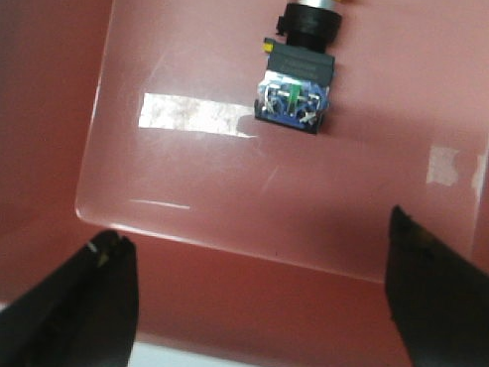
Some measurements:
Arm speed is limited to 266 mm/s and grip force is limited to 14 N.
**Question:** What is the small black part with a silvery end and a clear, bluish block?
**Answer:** An electrical switch or push button

**Question:** Align with the pink bin at (44,101): left or right?
**Answer:** Left, that's it.

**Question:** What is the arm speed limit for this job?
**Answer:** 266 mm/s

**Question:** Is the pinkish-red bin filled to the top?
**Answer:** No, most of its floor is bare.

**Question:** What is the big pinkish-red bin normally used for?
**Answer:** It is used for holding or storing items.

**Question:** What's the fingertip-to-target distance if the target is the button at (302,52)?
**Answer:** My estimate: 0.146 m.

